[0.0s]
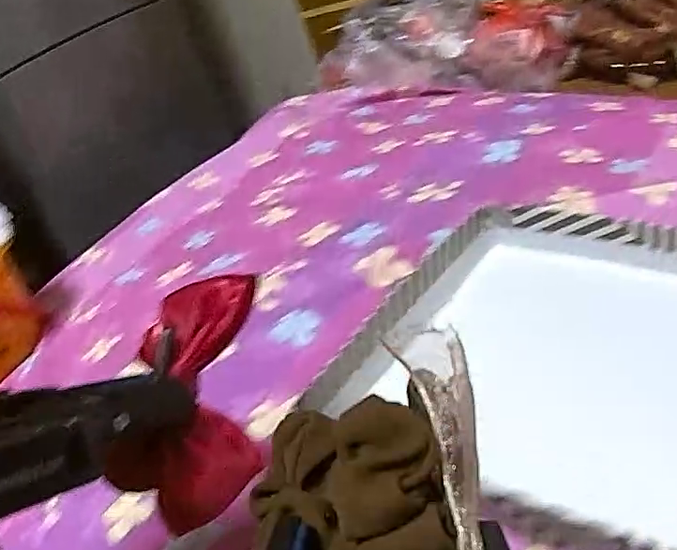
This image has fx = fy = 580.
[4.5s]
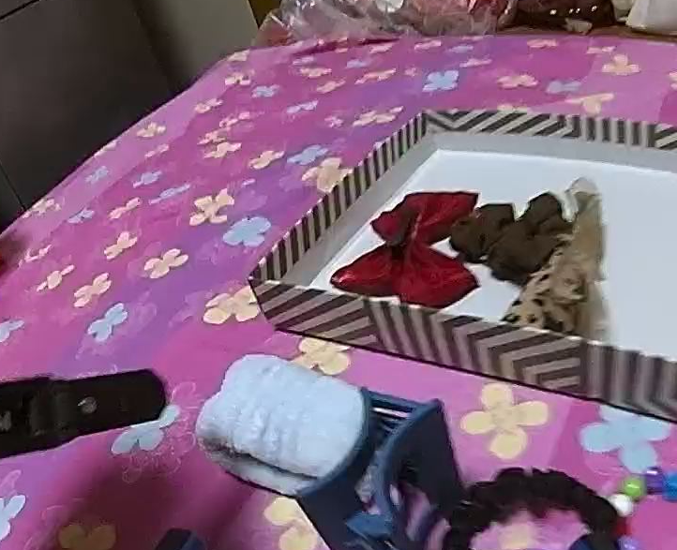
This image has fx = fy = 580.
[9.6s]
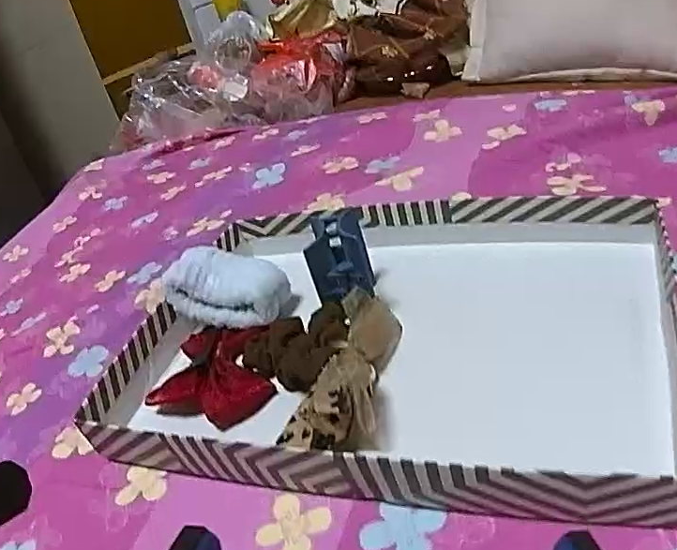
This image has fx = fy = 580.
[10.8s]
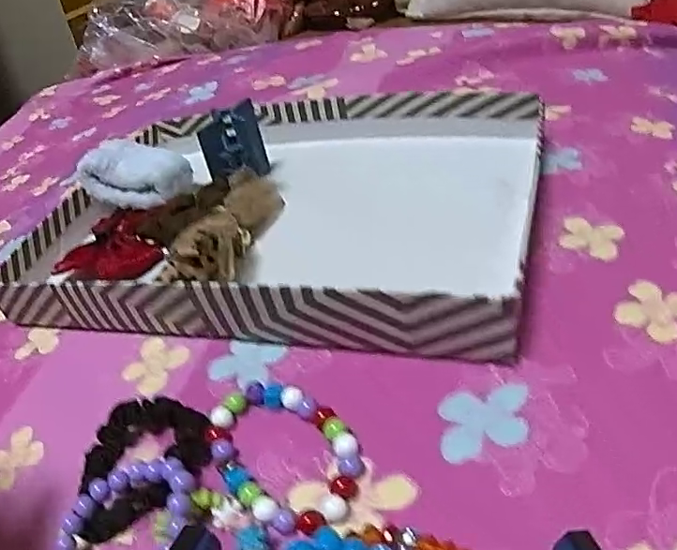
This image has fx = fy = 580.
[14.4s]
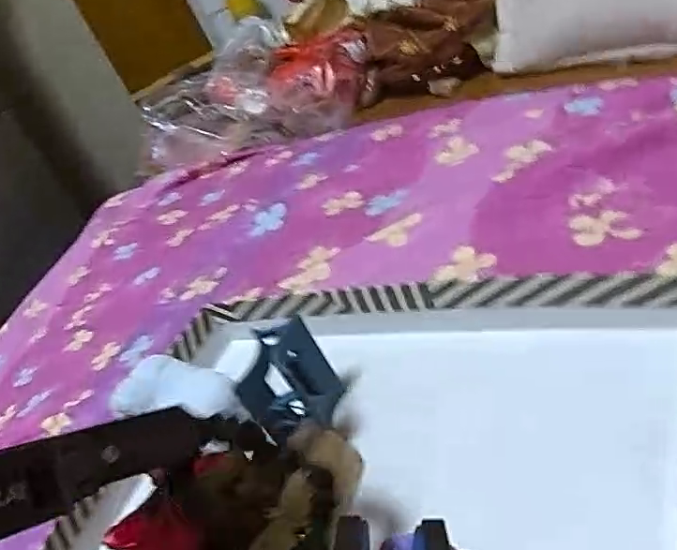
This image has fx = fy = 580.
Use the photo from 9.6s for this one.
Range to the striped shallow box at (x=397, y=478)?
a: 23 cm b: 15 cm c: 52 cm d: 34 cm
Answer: a
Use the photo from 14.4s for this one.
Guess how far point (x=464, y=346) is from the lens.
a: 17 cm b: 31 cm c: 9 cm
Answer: b
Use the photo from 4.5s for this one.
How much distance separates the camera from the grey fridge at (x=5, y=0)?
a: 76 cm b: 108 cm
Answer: b
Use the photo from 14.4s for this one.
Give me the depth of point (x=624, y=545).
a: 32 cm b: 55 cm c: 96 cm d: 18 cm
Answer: d
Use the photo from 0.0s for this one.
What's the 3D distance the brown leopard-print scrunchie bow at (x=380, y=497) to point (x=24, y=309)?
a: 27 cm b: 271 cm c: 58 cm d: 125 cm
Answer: c
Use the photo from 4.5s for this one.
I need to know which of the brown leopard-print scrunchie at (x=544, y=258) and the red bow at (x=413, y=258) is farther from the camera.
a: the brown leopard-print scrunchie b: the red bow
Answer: b
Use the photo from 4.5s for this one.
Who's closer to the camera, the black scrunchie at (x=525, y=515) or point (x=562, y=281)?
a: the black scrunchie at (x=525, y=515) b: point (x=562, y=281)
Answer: a
